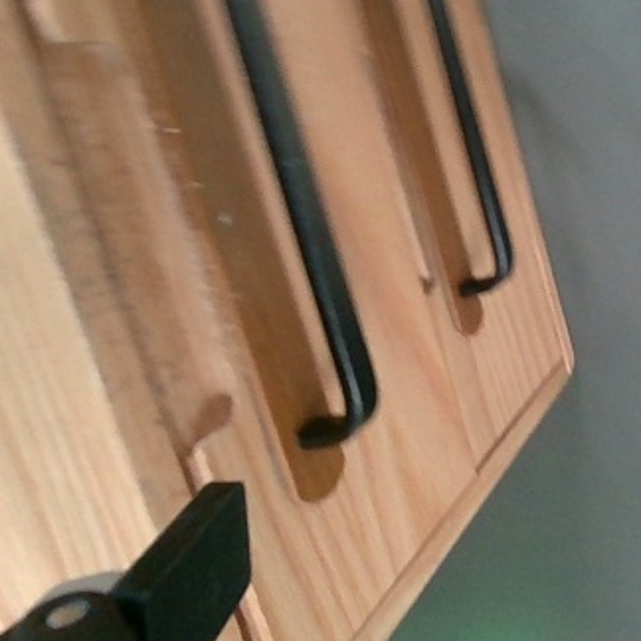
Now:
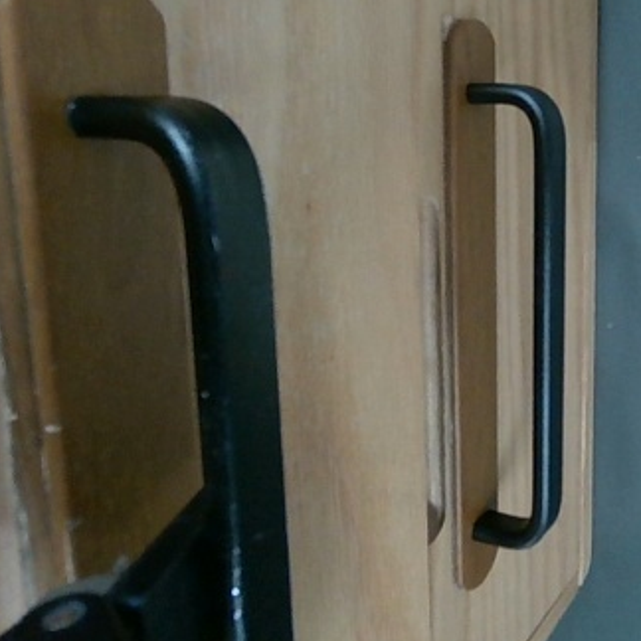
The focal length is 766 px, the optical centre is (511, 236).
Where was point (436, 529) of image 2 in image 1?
[429, 286]
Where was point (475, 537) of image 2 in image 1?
[462, 295]
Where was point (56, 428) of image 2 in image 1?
[178, 130]
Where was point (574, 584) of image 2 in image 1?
[563, 369]
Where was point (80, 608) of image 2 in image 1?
on the gripper
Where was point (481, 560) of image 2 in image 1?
[472, 315]
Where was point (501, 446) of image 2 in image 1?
[464, 233]
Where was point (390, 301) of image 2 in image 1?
[352, 111]
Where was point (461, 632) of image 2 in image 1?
[470, 367]
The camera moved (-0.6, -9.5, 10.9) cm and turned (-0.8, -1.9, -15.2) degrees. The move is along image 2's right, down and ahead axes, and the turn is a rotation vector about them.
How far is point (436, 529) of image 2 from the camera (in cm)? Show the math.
In image 1: (429, 286)
Lens distortion: small
Without the rotation = (429, 286) rotated by (0.8, 1.9, 15.2) degrees = (446, 255)
Disparity in y = 255 - 529 = -274 px
Pixels from centre = 255 - 236 = 19 px
Depth = (focal length · move down - pixels from centre · move ahead) / disparity = (766 · (-9.5) - 19 · 10.9) / (-274) = (-7277 - 207.1) / (-274) = -7484.1 / (-274) = 27.3 cm
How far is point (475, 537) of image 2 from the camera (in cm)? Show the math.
In image 1: (462, 295)
Lens distortion: small
Without the rotation = (462, 295) rotated by (0.8, 1.9, 15.2) degrees = (475, 273)
Disparity in y = 273 - 537 = -264 px
Pixels from centre = 273 - 236 = 37 px
Depth = (focal length · move down - pixels from centre · move ahead) / disparity = (766 · (-9.5) - 37 · 10.9) / (-264) = (-7277 - 403.3) / (-264) = -7680.3 / (-264) = 29.1 cm
